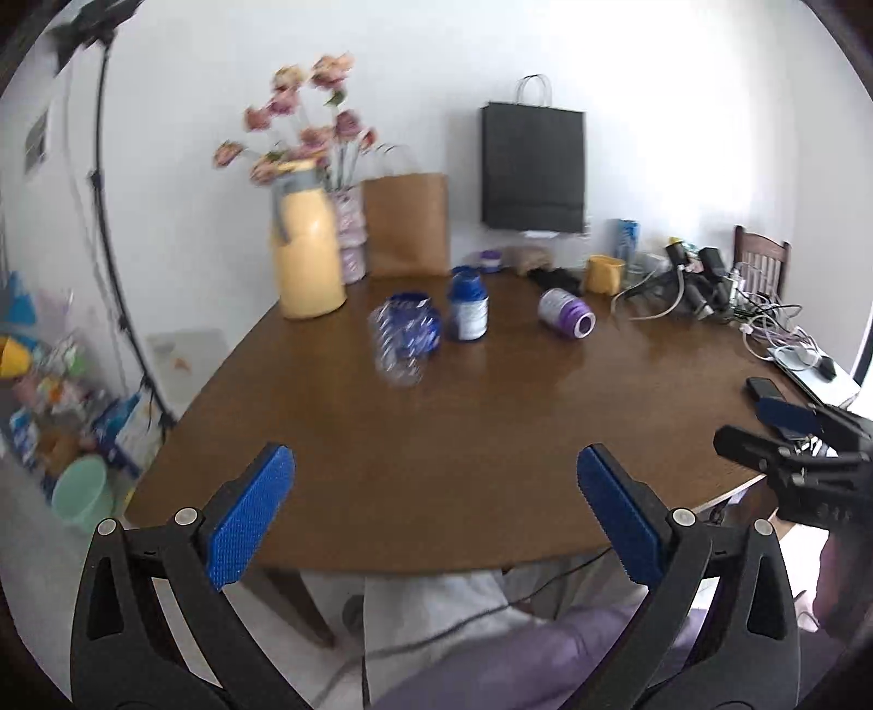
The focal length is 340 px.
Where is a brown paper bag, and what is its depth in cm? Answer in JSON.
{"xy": [404, 208], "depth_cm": 77.4}
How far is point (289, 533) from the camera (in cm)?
24.1
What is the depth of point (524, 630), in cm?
22.0
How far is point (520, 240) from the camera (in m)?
0.870
